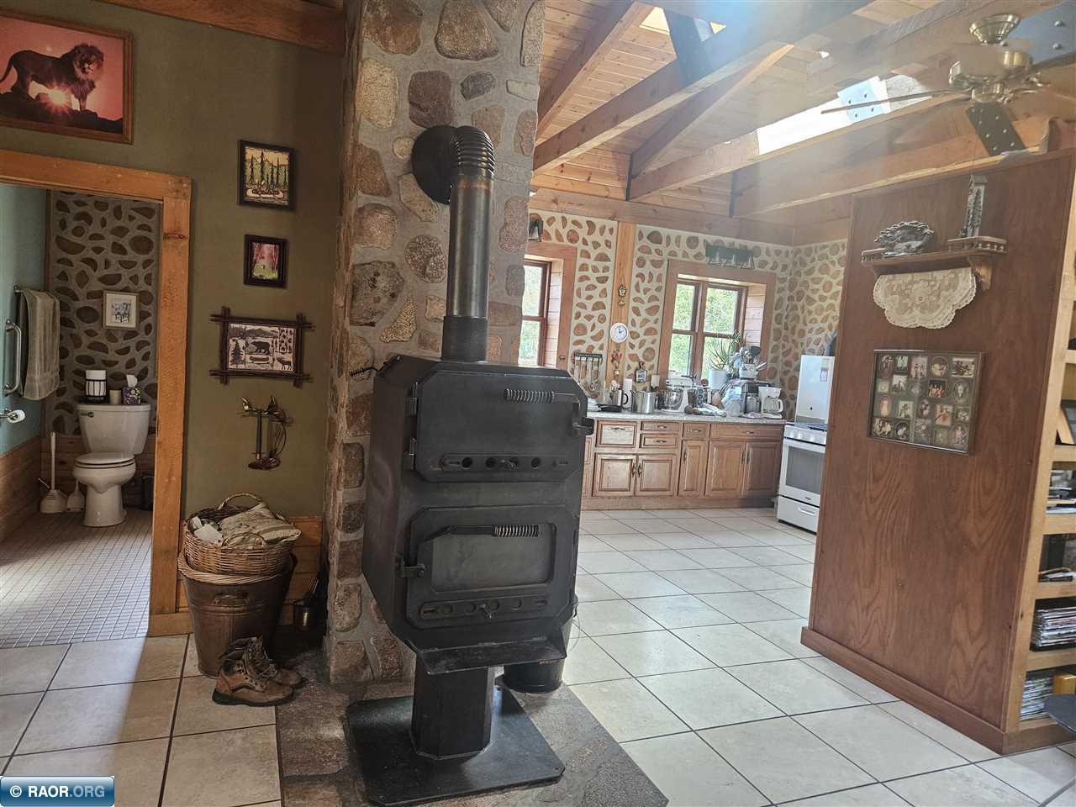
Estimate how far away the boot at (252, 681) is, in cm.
278.1
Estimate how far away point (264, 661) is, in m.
2.834
